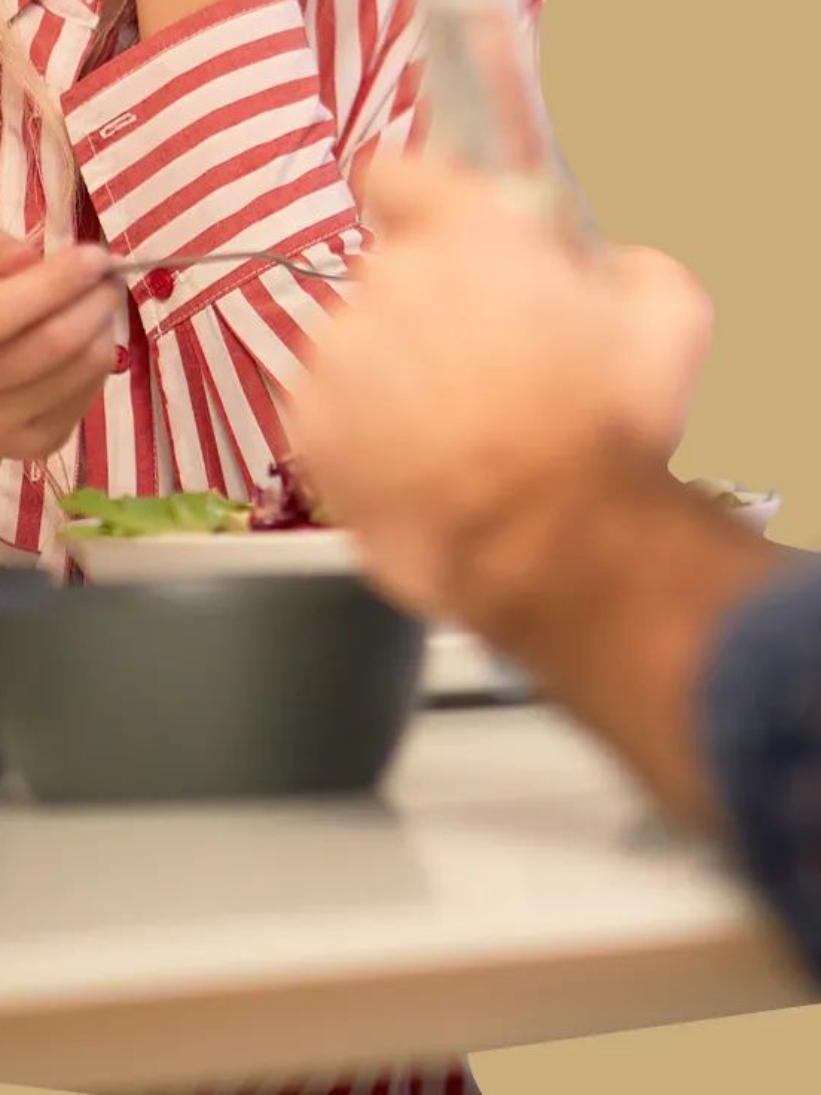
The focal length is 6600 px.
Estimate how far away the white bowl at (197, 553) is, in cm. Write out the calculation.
Edges: (71, 559), (357, 549)
Real size ≈ 7.9 cm
Size in the image = √((357 - 71)² + (559 - 549)²) = 286 px
Depth = focal length × real size / size in the image = 6600 × 7.9 / 286 = 182.3 cm
